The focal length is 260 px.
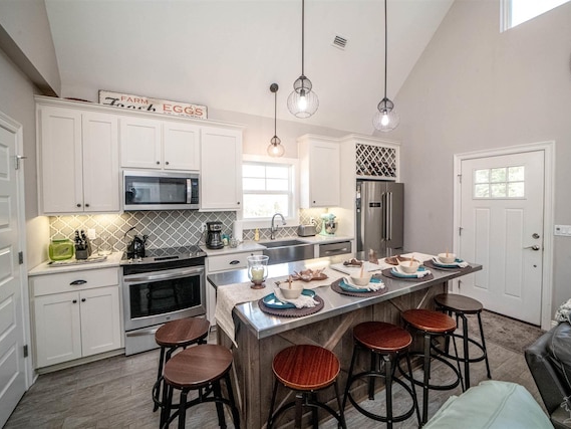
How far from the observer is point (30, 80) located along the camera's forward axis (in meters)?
2.53

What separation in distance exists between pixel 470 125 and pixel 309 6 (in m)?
2.71

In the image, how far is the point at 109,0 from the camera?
8.77 ft

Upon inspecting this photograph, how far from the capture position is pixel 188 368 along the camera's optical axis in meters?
1.48

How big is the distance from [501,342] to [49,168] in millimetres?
5012

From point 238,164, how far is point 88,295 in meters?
2.15

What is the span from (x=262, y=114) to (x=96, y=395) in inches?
149

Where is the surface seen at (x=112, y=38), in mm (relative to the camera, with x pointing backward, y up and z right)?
(-2940, 1906, -1864)

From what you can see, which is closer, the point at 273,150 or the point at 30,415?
the point at 30,415

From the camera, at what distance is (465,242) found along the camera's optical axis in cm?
383

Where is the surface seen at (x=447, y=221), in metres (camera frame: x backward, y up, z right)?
(-4.00, -0.11, 2.52)

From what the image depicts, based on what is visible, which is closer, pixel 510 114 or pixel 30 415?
pixel 30 415

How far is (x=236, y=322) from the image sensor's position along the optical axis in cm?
161

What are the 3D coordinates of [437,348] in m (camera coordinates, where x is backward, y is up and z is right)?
(-2.45, -1.27, 1.45)

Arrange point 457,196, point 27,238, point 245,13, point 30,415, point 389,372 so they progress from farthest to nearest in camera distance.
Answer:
point 457,196 → point 245,13 → point 27,238 → point 30,415 → point 389,372

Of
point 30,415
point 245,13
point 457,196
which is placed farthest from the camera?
point 457,196

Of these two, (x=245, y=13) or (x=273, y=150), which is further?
(x=273, y=150)

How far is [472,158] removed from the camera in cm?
369

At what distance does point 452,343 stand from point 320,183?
275cm

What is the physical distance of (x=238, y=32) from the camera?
3.22 meters

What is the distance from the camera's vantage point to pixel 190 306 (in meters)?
3.01

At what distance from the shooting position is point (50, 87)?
2.67m

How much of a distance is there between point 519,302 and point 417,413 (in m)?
2.64
